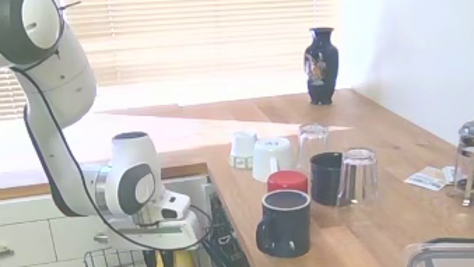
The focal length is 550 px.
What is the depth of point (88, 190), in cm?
96.6
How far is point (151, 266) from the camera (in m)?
1.170
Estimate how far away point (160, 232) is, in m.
1.117
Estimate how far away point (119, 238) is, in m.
1.147
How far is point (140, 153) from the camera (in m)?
1.019
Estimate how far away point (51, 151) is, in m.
0.913
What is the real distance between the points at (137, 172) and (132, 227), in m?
0.199
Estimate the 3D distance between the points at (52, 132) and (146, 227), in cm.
32.5
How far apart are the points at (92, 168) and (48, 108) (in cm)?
18.4
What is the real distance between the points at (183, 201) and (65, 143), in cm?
26.9
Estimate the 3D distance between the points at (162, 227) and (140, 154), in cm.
17.4
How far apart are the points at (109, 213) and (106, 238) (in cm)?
18.0
